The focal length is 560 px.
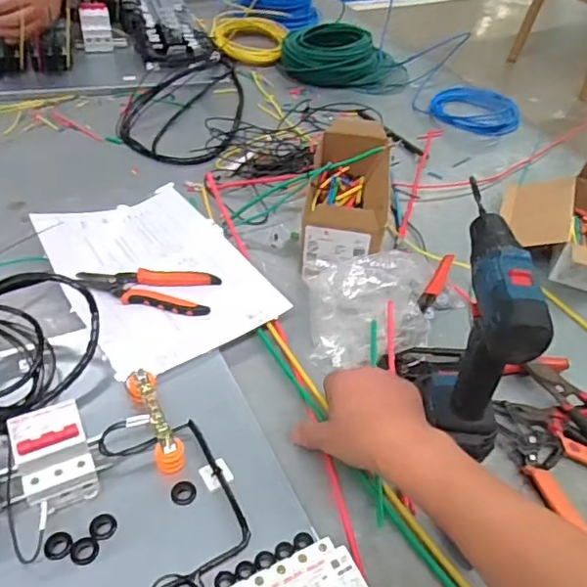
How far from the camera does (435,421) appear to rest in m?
0.548

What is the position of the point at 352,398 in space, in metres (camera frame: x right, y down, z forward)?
(0.051, 0.090, 0.483)

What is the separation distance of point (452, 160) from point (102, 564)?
822mm

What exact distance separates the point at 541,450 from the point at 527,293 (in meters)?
0.225

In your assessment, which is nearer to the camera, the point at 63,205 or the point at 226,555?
the point at 226,555

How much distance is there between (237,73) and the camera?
44.75 inches

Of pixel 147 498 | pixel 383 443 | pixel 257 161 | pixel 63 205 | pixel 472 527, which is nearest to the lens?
pixel 472 527

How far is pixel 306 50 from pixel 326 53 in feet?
0.132

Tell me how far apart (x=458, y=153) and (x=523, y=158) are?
0.362 ft

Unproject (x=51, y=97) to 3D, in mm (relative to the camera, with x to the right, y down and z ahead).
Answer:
(-433, -351, 1008)

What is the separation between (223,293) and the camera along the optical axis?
0.681 meters

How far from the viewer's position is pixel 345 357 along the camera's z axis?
63.2 cm

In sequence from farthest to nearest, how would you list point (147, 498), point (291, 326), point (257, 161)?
point (257, 161) → point (291, 326) → point (147, 498)

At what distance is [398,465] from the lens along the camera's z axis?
434 mm

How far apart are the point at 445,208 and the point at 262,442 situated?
0.515 m

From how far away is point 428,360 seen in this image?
644 millimetres

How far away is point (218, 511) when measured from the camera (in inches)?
19.49

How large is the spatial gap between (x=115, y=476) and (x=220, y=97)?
30.45 inches

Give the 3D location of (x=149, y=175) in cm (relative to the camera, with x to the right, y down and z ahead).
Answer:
(-22.3, -18.2, 87.1)

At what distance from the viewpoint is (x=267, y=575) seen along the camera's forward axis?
41.4 cm

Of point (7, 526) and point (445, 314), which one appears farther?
point (445, 314)

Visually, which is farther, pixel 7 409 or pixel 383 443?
pixel 7 409

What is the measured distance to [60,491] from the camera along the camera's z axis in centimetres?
46.5
